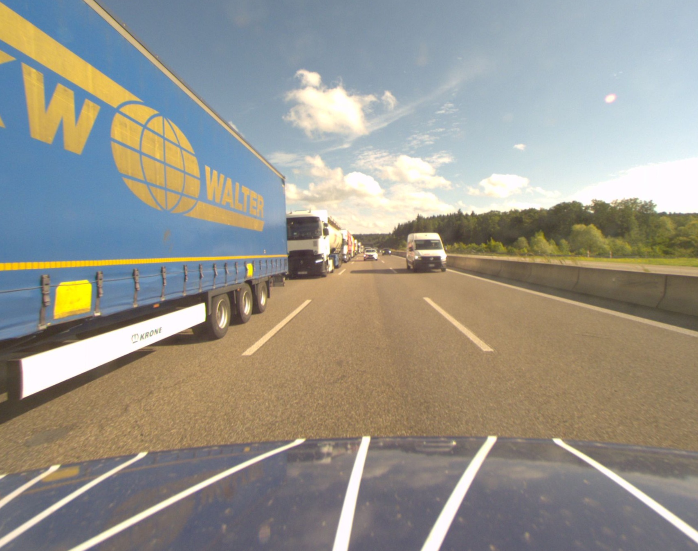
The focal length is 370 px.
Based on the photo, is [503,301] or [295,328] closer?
[295,328]

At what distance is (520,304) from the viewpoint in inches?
395

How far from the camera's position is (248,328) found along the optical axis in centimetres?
843

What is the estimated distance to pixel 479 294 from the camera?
489 inches

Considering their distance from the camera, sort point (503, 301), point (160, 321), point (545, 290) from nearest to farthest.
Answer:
point (160, 321), point (503, 301), point (545, 290)

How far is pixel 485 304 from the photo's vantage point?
10301 mm

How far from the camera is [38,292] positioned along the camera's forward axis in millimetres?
3045

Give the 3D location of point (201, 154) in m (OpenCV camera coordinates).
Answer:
(-2.35, -1.94, 5.96)

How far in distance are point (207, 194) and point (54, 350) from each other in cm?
348

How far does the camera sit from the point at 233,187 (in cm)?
757

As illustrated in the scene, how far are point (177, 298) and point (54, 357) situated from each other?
4.95ft

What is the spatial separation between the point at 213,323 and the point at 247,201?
308 cm

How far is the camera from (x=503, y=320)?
8.08 metres

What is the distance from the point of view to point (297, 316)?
9.68 metres

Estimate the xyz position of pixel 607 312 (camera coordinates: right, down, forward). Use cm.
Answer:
(600, 85, 844)

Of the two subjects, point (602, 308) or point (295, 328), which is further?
point (602, 308)

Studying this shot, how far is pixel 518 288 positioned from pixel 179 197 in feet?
38.9

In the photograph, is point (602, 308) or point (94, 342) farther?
point (602, 308)

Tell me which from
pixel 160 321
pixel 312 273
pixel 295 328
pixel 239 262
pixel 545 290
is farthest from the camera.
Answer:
pixel 312 273

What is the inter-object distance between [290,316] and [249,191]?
325 cm

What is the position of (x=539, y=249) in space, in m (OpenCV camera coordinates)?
(36.37, -5.01, 69.00)

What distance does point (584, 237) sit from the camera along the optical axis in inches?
2908

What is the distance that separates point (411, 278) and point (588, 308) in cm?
1066
